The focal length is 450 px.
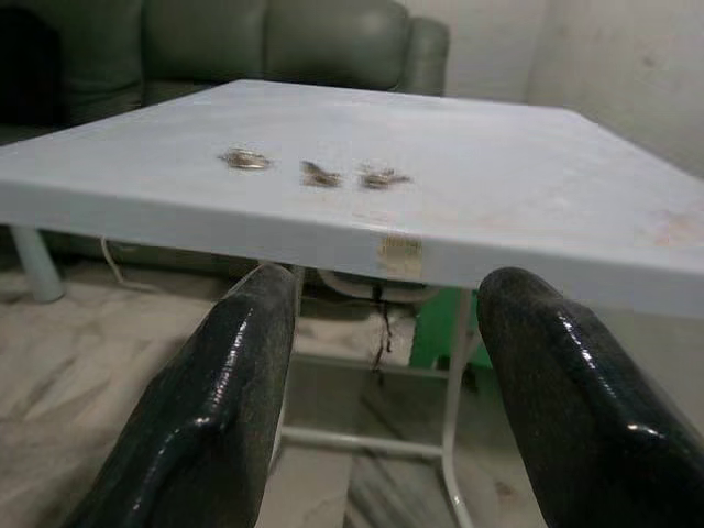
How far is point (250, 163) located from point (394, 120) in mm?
360

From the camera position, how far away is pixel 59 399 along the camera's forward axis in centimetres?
105.9

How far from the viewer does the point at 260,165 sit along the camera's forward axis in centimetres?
44.5

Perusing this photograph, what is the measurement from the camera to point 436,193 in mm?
423

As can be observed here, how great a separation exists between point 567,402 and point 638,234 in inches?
14.80

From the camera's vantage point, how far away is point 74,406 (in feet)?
3.432

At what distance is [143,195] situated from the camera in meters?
0.350

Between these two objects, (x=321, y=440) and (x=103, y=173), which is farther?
(x=321, y=440)

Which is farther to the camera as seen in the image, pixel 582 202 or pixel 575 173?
pixel 575 173

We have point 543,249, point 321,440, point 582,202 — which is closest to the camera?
point 543,249

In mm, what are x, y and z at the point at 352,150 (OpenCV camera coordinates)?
(-1, -127, 528)

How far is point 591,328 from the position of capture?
6.9 centimetres

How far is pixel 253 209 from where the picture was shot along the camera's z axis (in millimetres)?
346

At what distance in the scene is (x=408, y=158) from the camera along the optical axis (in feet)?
1.710

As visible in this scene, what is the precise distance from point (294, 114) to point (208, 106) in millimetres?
136

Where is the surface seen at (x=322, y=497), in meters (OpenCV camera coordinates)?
(-0.062, 0.484, 0.902)

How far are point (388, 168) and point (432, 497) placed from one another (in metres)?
0.747

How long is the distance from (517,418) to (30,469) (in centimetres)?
114.1

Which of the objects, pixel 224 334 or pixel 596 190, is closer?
pixel 224 334

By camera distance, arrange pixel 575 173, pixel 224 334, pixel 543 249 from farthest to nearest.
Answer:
1. pixel 575 173
2. pixel 543 249
3. pixel 224 334

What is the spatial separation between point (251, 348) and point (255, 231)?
282mm

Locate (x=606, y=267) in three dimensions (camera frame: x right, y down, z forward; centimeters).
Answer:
(18.4, 0.7, 32.5)

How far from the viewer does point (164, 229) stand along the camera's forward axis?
34.9 centimetres
